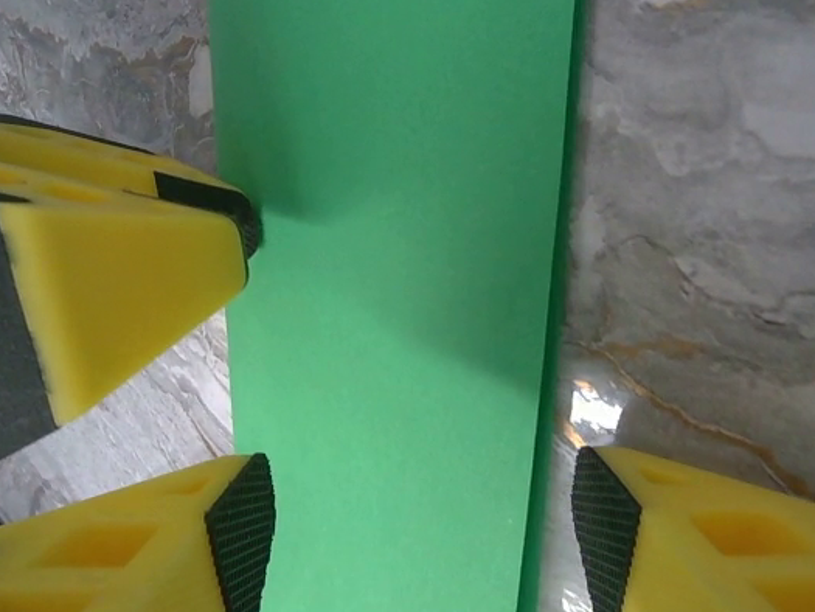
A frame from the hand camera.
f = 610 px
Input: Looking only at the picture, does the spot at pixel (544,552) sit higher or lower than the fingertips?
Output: Lower
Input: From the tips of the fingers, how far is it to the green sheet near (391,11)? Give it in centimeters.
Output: About 7.9 centimeters
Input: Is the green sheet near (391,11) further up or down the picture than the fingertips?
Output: Up
